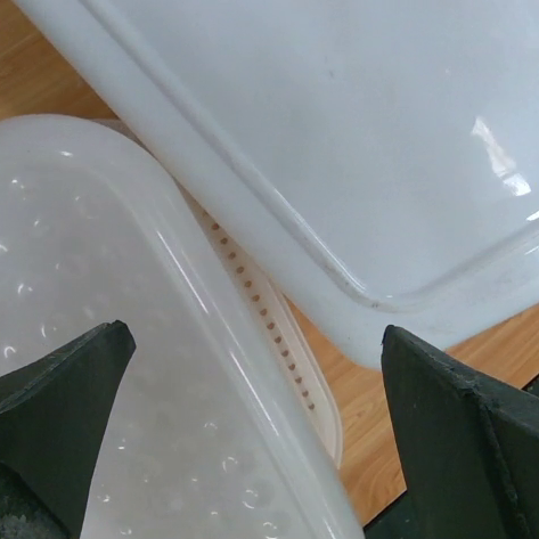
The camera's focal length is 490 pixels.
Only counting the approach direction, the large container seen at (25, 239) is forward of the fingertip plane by 60 mm.
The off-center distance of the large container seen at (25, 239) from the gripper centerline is 94 mm to the left.
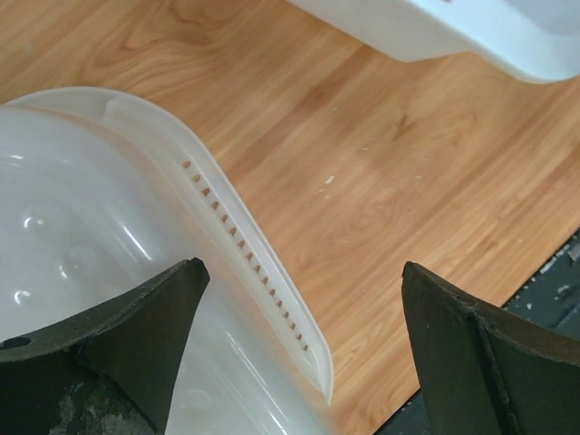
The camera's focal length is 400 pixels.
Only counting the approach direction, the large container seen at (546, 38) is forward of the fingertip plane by 92 mm.
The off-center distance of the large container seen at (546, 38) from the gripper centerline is 109 mm to the right.
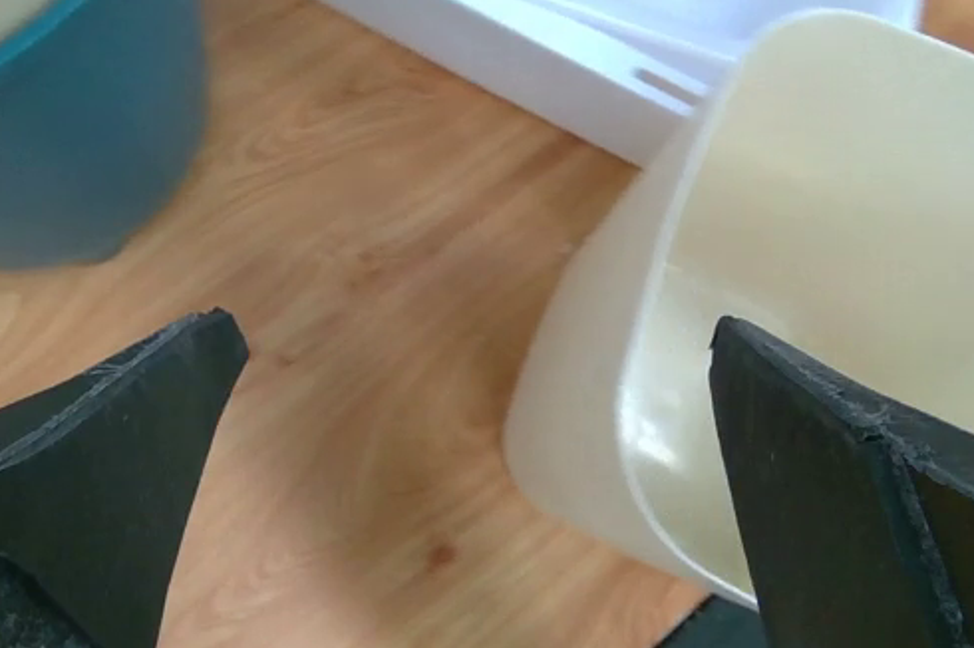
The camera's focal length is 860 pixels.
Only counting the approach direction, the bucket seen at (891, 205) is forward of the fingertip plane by 168 mm.
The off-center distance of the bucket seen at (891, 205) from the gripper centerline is 187 mm to the right.
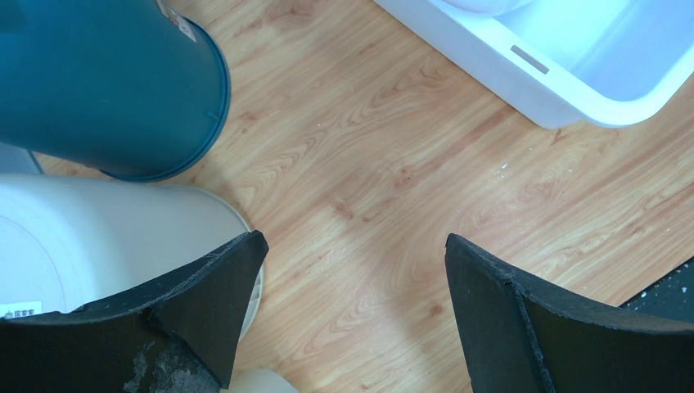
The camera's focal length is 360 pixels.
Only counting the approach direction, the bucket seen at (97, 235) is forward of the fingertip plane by 50 mm.
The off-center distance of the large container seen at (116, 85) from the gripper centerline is 216 mm to the left.
